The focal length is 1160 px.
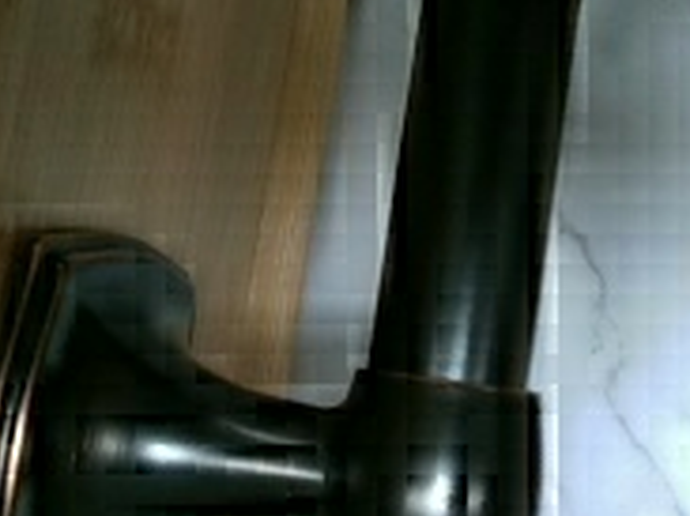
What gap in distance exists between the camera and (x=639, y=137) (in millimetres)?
221

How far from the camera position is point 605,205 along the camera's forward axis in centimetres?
22.2

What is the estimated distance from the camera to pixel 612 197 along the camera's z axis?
0.222 m

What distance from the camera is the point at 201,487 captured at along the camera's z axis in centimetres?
12.1

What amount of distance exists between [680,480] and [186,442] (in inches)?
4.86

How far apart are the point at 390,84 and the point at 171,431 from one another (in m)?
0.121

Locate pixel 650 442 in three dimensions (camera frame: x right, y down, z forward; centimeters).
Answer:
(5.7, 3.5, 21.6)

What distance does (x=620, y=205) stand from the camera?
0.221 meters

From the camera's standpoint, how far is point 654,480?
0.707ft

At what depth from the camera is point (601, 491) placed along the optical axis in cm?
21.8

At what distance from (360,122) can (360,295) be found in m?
0.034

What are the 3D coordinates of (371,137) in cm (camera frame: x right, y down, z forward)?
(0.5, -2.4, 22.9)

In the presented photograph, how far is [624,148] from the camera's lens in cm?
22.2

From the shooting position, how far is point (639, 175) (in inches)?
8.69

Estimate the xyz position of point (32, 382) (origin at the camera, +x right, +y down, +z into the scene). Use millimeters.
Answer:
(-31, 12, 122)

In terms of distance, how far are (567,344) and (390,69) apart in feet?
0.211
